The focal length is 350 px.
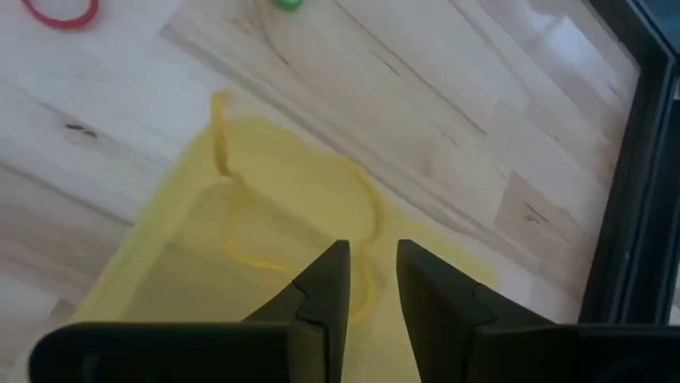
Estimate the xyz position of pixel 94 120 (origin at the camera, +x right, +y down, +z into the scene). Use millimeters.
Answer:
(-101, -30, 139)

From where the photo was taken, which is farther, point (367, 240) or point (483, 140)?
point (483, 140)

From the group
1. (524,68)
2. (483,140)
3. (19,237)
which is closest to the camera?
(19,237)

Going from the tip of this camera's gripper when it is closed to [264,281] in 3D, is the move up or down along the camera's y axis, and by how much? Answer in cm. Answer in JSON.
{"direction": "down", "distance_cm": 2.3}

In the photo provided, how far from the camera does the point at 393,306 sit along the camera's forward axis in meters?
0.19

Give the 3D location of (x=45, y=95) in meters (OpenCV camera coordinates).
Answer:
(-0.115, -0.038, 0.133)

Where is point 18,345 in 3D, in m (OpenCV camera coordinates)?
(-0.117, 0.055, 0.124)

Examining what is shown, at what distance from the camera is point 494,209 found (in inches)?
9.06

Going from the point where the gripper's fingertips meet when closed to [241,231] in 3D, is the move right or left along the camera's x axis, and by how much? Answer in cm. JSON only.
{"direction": "left", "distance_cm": 5.7}

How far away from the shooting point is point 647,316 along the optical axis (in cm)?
27.0

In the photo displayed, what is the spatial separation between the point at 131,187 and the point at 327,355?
0.402 ft

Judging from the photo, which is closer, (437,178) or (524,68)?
(437,178)

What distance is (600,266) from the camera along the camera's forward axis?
0.878 ft

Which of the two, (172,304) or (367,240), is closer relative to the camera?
(172,304)

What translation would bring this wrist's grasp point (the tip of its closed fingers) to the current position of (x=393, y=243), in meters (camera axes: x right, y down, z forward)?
(0.019, 0.009, 0.085)

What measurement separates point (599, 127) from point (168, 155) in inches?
12.87

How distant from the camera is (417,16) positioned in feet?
0.70

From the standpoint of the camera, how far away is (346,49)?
191 millimetres

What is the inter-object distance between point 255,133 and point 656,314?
33.4 centimetres

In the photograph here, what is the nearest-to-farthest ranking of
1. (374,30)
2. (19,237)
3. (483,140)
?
(19,237)
(374,30)
(483,140)

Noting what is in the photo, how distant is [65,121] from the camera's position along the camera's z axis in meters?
0.14

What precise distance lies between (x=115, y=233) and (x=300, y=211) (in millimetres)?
79

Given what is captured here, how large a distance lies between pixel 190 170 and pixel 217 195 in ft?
0.05

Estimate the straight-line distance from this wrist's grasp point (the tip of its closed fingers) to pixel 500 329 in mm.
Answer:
55

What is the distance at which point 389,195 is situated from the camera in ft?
0.64

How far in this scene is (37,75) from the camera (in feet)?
0.43

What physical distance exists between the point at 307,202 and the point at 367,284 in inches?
2.15
